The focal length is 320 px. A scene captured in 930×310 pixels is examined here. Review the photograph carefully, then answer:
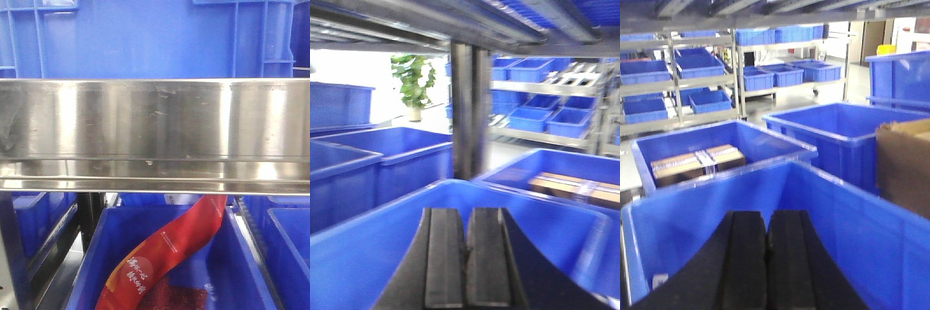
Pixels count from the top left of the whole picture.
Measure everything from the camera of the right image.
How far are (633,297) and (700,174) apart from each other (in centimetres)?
52.2

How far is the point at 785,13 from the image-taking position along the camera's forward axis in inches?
36.93

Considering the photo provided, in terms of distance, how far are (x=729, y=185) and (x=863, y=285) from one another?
0.258 m

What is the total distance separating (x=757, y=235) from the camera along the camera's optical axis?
0.323 ft

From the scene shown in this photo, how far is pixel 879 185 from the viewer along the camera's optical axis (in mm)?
714

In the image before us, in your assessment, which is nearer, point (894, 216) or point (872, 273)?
point (894, 216)

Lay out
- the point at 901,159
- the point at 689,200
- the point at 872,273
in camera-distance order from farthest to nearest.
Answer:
1. the point at 901,159
2. the point at 689,200
3. the point at 872,273

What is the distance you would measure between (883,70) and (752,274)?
1.171m

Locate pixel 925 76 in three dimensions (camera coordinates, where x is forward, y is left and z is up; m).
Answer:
(1.020, -0.470, 0.246)

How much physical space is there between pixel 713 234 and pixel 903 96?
3.691 ft

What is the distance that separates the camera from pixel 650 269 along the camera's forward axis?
503 millimetres

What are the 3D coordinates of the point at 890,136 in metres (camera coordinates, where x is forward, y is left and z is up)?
(0.652, -0.231, 0.037)

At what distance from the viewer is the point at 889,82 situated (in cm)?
113.3

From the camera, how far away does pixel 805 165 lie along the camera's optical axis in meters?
0.570

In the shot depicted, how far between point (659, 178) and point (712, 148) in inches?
9.62

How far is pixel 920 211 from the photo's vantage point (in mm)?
605

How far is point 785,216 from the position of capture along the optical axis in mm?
108

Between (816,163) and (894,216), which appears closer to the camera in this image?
(894,216)

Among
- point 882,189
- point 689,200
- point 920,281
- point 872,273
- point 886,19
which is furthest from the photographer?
point 886,19

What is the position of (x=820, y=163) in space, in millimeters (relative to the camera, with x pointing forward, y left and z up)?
(793, -109, -21)

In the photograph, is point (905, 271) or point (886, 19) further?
point (886, 19)

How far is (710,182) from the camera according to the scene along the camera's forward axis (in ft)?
1.760

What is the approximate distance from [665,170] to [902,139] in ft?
1.851
